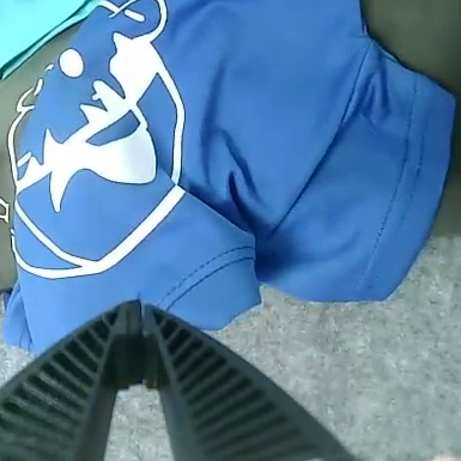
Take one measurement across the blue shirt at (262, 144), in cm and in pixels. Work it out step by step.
Actual size ≈ 19.8 cm
Opposite edges: (10, 144), (449, 144)
Apparent size = 449 - 10 = 439 px
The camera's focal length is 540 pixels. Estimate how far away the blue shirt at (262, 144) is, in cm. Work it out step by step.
Distance from the camera = focal length × actual size / apparent size = 540 × 19.8 / 439 = 24.4 cm
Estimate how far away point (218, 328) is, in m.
0.209
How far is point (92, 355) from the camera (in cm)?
10.6
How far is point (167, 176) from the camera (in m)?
0.237
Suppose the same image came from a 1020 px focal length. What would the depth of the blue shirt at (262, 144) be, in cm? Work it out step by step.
Distance from the camera = focal length × actual size / apparent size = 1020 × 19.8 / 439 = 46.0 cm
